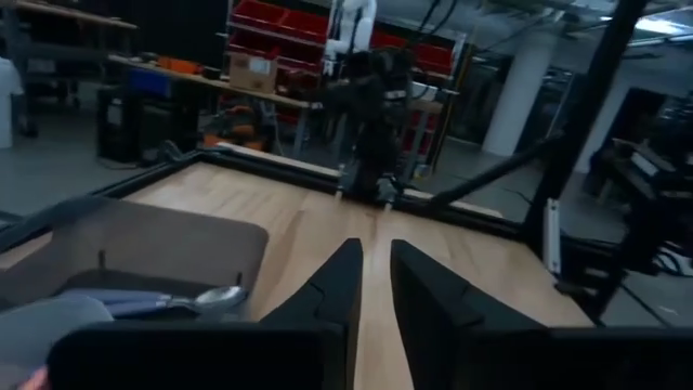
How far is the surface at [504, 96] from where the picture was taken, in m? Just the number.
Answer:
4.630
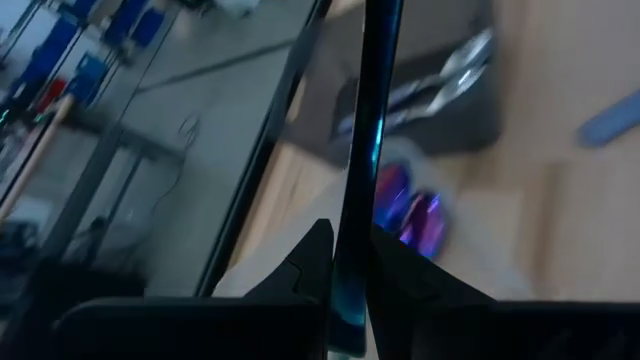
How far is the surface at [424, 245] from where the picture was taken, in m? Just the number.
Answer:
0.225
